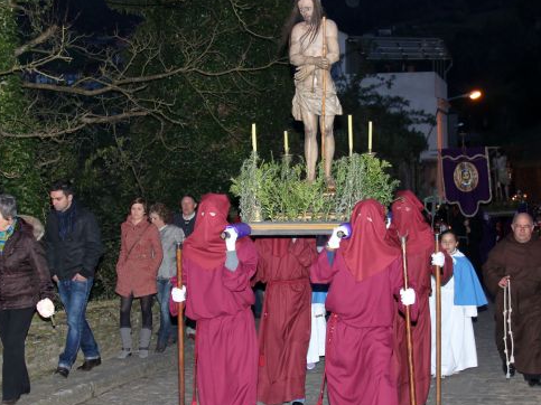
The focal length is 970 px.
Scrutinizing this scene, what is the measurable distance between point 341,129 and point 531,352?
61.3ft

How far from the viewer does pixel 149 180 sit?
16246 millimetres

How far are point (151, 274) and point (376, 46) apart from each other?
1882 inches

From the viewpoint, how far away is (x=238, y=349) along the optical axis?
771 cm

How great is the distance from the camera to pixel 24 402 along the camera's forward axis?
888 centimetres

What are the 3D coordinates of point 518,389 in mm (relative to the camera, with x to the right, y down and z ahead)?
(2595, 1968, 10216)

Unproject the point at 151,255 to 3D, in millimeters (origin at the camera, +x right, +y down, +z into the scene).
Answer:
(-1412, 633, 11502)

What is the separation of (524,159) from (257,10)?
53.8 meters

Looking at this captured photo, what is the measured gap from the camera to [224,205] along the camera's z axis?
7.86 metres

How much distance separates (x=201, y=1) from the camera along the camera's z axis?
17685 mm

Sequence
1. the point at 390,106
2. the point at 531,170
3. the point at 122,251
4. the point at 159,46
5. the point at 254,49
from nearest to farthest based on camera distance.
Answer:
the point at 122,251
the point at 159,46
the point at 254,49
the point at 390,106
the point at 531,170

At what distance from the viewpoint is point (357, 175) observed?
9544mm

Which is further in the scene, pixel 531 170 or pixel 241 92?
pixel 531 170

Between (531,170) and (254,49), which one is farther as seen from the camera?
(531,170)

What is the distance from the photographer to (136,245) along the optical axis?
11475 millimetres

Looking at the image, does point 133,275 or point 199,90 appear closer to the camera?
point 133,275

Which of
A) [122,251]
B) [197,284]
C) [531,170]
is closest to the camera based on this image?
[197,284]

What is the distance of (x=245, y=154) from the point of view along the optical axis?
56.6ft

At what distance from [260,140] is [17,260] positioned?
32.6ft

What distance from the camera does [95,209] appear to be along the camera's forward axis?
14.8 meters

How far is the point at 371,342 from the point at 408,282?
1.92ft

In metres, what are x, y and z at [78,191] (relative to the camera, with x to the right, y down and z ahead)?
(-2.94, -0.16, 14.82)

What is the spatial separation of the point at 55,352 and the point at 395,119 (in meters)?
28.0
